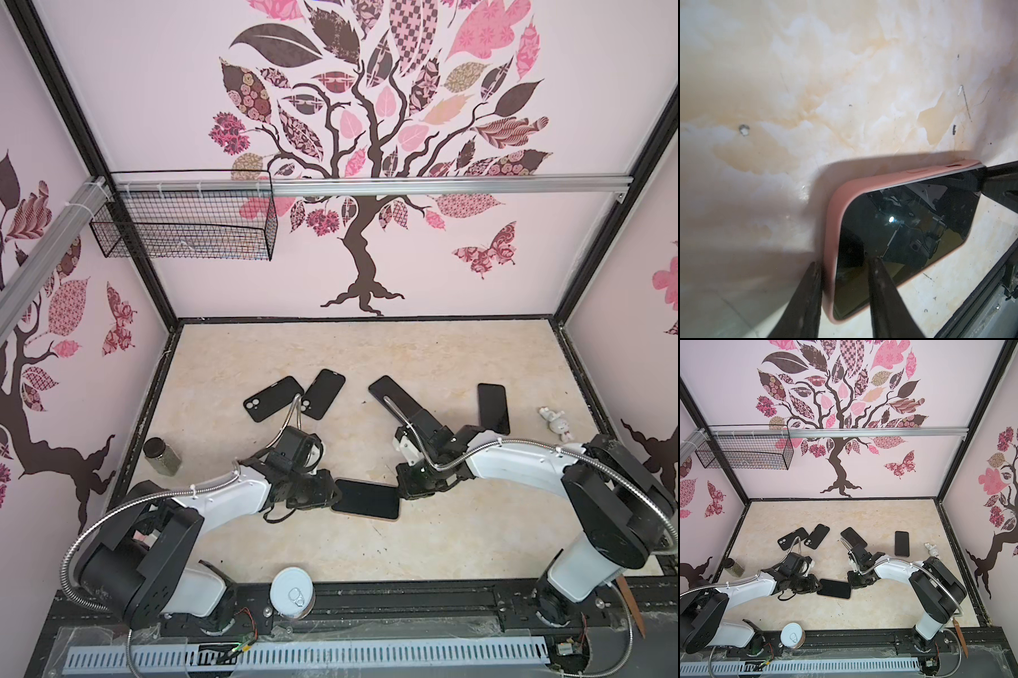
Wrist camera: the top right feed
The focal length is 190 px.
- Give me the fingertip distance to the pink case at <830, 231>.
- ~1.0 in
